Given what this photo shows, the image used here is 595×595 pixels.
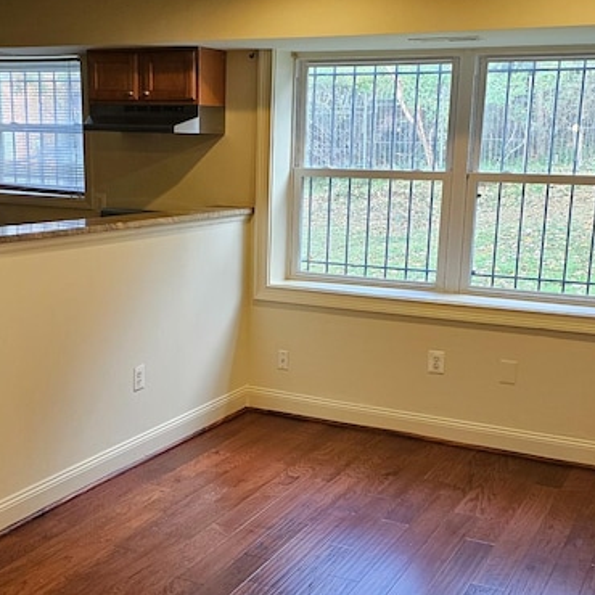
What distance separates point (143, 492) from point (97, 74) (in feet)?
7.55

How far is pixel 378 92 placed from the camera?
472 centimetres

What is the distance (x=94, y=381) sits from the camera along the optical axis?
12.4 ft

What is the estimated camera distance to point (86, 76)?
503cm

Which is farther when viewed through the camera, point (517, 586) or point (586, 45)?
point (586, 45)

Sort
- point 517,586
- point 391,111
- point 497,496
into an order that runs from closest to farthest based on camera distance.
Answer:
point 517,586 → point 497,496 → point 391,111

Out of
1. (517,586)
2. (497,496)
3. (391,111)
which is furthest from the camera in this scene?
(391,111)

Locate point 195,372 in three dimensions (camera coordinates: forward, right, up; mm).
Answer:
(4552, -538, -394)

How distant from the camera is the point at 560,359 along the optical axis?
14.1 ft

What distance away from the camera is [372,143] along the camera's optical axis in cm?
477

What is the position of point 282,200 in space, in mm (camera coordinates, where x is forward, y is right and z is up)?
(4936, -89, 545)

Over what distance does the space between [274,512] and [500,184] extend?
2053mm

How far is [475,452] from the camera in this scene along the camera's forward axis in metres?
4.47

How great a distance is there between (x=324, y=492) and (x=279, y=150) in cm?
194

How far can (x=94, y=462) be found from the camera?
381 cm

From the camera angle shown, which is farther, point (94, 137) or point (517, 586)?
point (94, 137)

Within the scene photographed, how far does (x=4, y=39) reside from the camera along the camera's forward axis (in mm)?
4684

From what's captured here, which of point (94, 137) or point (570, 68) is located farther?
point (94, 137)

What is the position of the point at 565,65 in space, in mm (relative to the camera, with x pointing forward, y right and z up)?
(4327, 1287, 1116)

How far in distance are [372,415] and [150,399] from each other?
1272mm

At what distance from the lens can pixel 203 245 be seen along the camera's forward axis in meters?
4.48

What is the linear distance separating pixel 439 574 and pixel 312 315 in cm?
196

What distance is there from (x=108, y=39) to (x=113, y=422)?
6.40ft
